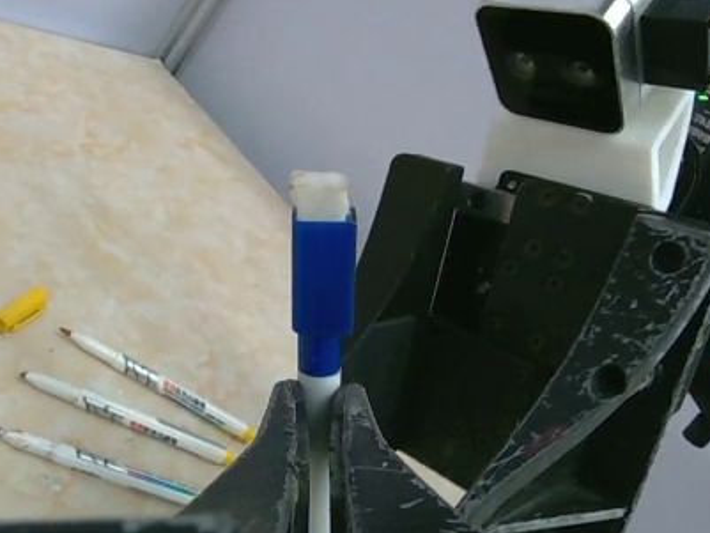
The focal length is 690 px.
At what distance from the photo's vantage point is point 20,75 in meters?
0.588

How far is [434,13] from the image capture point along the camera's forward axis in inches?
29.14

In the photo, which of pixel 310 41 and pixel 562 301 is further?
pixel 310 41

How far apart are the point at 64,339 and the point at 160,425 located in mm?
78

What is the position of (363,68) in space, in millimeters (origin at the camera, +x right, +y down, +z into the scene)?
(9, -218, 778)

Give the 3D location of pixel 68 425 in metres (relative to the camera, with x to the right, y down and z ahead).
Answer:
(-0.151, 0.084, 0.352)

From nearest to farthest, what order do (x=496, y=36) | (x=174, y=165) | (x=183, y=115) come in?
(x=496, y=36)
(x=174, y=165)
(x=183, y=115)

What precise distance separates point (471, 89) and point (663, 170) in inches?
21.71

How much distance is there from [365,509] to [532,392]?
138 millimetres

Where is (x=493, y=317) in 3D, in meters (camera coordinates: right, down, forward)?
(0.042, 0.016, 0.214)

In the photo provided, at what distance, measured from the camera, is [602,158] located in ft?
0.666

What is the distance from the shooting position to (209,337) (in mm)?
494

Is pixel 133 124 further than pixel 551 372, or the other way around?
pixel 133 124

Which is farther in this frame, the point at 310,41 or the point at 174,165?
the point at 310,41

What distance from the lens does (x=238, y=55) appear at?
84.5cm

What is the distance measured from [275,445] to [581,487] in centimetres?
12.0

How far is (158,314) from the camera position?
0.473m

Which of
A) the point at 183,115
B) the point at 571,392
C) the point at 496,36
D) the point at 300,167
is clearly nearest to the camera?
the point at 571,392

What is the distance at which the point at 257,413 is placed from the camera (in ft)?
1.528

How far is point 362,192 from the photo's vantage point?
79.0cm

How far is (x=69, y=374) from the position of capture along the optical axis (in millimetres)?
379

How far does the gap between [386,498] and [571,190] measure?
0.138 metres

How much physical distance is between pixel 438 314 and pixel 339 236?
0.107 m
